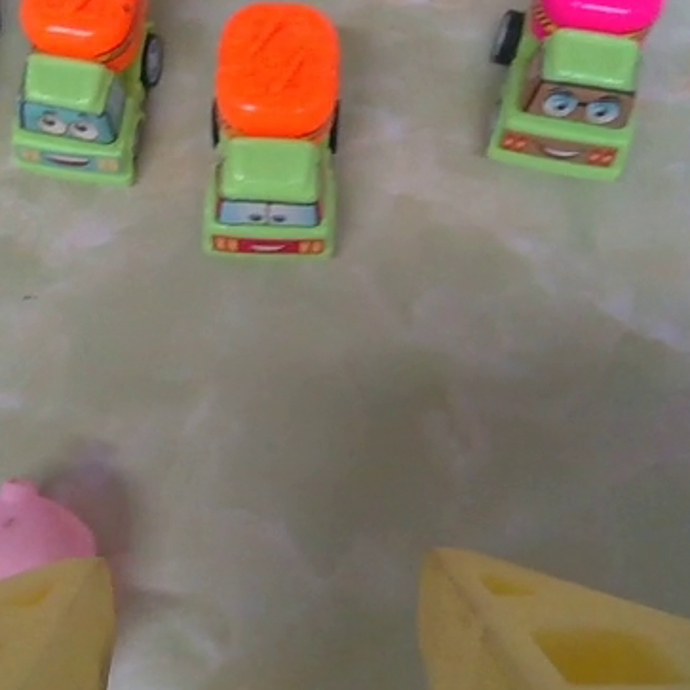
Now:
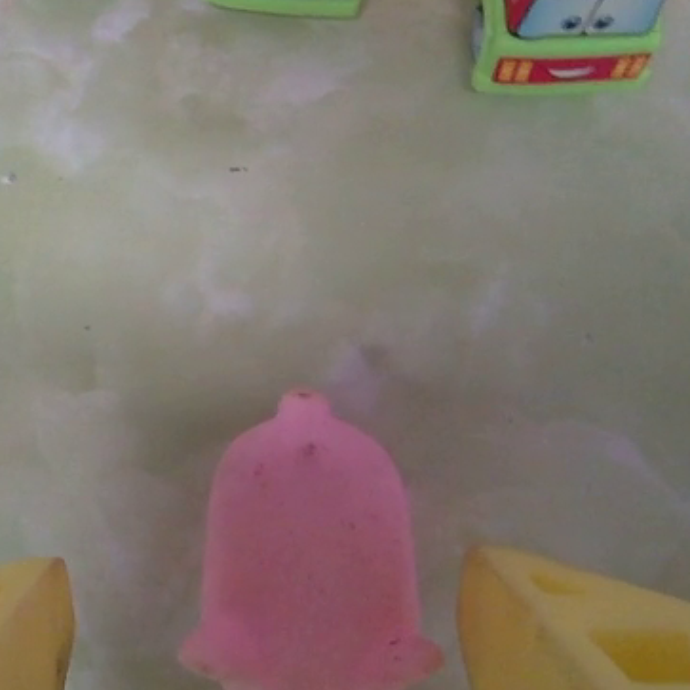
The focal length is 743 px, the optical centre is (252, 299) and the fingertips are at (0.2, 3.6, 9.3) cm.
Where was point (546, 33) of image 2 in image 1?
[240, 222]
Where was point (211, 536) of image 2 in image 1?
out of view
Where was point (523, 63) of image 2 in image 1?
[230, 239]
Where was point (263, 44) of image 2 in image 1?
[64, 200]
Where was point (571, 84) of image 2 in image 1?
[272, 255]
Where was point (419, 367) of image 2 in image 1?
[139, 461]
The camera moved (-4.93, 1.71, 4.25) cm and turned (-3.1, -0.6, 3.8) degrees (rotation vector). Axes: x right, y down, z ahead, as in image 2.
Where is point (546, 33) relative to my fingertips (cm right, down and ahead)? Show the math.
Same point in image 1: (240, 222)
Lens distortion: small
Corrected for the turn = (240, 222) rotated by (3.1, 0.6, -3.8) degrees = (241, 182)
Parallax in x = 241 - 546 = -305 px
Pixels from centre = 241 - 252 = -11 px
Depth = (focal length × move right - pixels from centre × move ahead) / parallax = (743 × (-4.93) - (-11) × 4.25) / (-305) = (-3662.99 - (-46.75)) / (-305) = -3616.24 / (-305) = 11.9 cm
Right of the camera = (x - centre x) × depth / focal length = (546 - 252) × 11.9 / 743 = 4.7 cm
Down from the camera = (y - centre y) × depth / focal length = (33 - 299) × 11.9 / 743 = -4.3 cm
Offset = (right, down, depth) - fingertips = (4.7, -4.3, 11.9) - (0.2, 3.6, 9.3) = (4.5, -7.9, 2.6) cm
If I closed now, would that point be between the fingertips? no
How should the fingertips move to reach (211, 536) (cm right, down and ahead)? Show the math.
Same point in image 1: out of view, so can't triangulate
Depth ≈ 10.4 cm
Right of the camera = (x - centre x) × depth / focal length = (211 - 252) × 10.4 / 743 = -0.6 cm
Down from the camera = (y - centre y) × depth / focal length = (536 - 299) × 10.4 / 743 = 3.3 cm
Offset = (right, down, depth) - fingertips = (-0.6, 3.3, 10.4) - (0.2, 3.6, 9.3) = (-0.8, -0.3, 1.1) cm
If I closed now, would that point be between the fingertips? maybe
